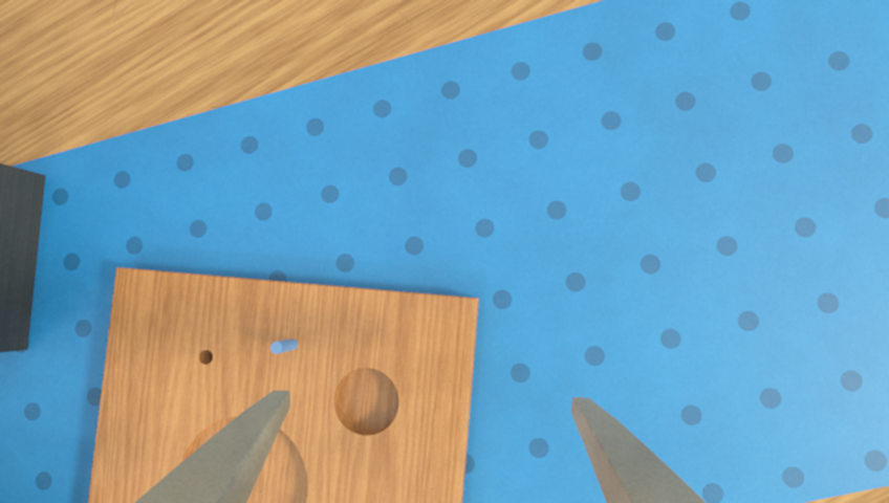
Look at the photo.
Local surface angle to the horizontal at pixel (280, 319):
0 degrees
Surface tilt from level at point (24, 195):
90 degrees
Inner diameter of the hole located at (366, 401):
0.03 m
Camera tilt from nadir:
8 degrees
